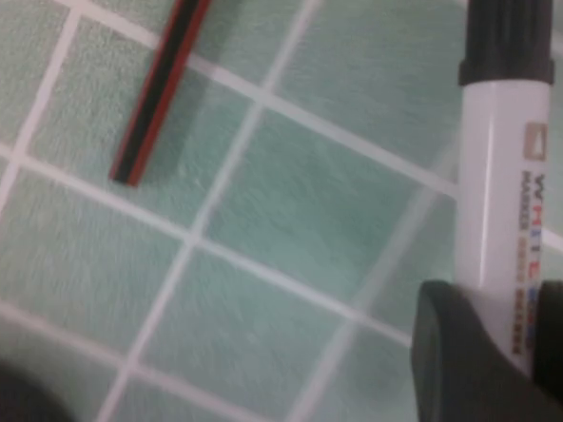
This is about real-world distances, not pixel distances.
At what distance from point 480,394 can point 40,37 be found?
0.444ft

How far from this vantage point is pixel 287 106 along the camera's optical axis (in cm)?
15.3

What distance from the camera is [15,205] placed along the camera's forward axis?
0.158 metres

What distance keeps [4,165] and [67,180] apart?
0.018 m

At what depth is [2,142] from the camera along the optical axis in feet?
0.509

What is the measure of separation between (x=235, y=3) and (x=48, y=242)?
0.083 m

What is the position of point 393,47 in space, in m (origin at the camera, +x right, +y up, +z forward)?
(0.029, 0.042, 0.150)

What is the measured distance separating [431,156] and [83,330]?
108 millimetres

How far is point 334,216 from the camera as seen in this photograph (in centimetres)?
15.7

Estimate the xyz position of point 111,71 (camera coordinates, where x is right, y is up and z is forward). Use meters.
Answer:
(-0.045, 0.037, 0.152)

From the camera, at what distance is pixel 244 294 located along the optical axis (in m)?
0.161

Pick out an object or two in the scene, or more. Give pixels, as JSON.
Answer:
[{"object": "pen", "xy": [503, 219]}]

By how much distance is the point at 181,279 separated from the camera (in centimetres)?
16.1

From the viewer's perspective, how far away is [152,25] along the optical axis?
150mm

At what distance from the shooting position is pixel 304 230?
15.8cm
